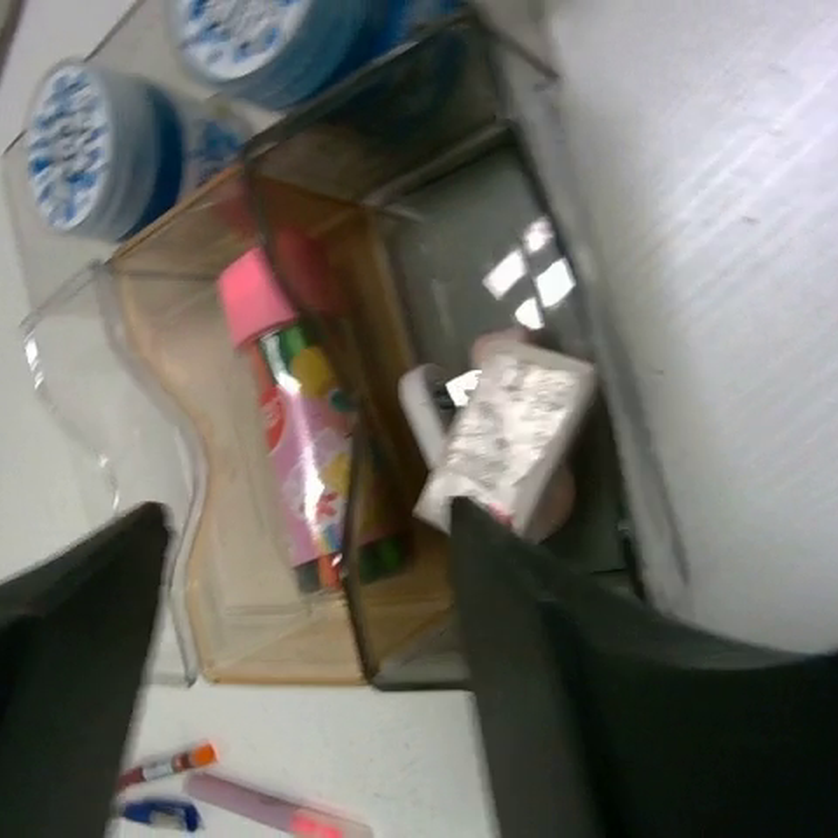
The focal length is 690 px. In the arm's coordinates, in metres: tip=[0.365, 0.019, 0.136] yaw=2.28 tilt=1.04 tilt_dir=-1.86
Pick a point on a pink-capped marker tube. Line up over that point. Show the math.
Pink-capped marker tube: pixel (261, 807)
Where the gripper would land: (444, 485)
Gap right in the picture ≈ -0.140 m
Gap up in the picture ≈ -0.175 m
Picture right, in the arm's axes = (cos(yaw), sin(yaw)) = (cos(2.28), sin(2.28)) = (-0.651, 0.759)
Picture up, in the arm's axes = (-sin(yaw), cos(yaw)) = (-0.759, -0.651)
Move = gap right × picture right + gap up × picture up = -0.140 × (-0.651, 0.759) + (-0.175) × (-0.759, -0.651) = (0.224, 0.008) m
Goal = tip + move = (0.365, 0.019) + (0.224, 0.008) = (0.589, 0.027) m
Distance to move = √(0.224² + 0.008²) = 0.224 m
Already lined up (within 0.02 m)? 0.224 ≥ 0.02, so no
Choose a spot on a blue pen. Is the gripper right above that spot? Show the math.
Blue pen: pixel (163, 812)
Where the gripper would land: (444, 485)
Gap right in the picture ≈ -0.216 m
Gap up in the picture ≈ -0.209 m
Picture right, in the arm's axes = (cos(yaw), sin(yaw)) = (cos(2.28), sin(2.28)) = (-0.651, 0.759)
Picture up, in the arm's axes = (-sin(yaw), cos(yaw)) = (-0.759, -0.651)
Move = gap right × picture right + gap up × picture up = -0.216 × (-0.651, 0.759) + (-0.209) × (-0.759, -0.651) = (0.299, -0.028) m
Goal = tip + move = (0.365, 0.019) + (0.299, -0.028) = (0.664, -0.009) m
Distance to move = √(0.299² + (-0.028)²) = 0.300 m
Lined up (within 0.02 m)? 0.300 ≥ 0.02, so no
